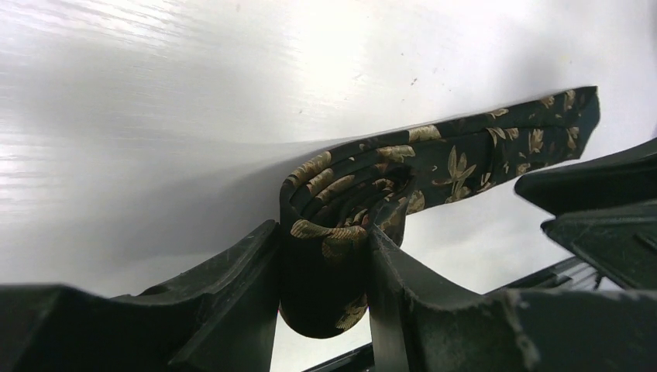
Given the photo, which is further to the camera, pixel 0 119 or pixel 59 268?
pixel 59 268

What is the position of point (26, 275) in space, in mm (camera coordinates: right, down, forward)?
(-107, 30, 116)

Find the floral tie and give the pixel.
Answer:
[465,155]

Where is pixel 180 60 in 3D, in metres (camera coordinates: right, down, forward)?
(-0.057, -0.048, 0.124)

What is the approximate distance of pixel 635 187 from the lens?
0.636 ft

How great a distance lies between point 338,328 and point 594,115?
35.0 centimetres

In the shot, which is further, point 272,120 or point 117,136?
point 272,120

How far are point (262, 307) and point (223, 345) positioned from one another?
33 millimetres

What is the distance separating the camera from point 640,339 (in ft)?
0.098

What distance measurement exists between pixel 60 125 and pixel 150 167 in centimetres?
3.0

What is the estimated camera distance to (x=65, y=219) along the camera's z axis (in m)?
0.118

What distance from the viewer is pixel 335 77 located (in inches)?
6.52

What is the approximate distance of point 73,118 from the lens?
0.363ft

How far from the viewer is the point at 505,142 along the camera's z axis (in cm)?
25.4

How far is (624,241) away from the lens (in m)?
0.156

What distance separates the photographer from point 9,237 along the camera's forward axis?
110mm

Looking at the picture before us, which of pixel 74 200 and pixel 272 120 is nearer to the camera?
pixel 74 200
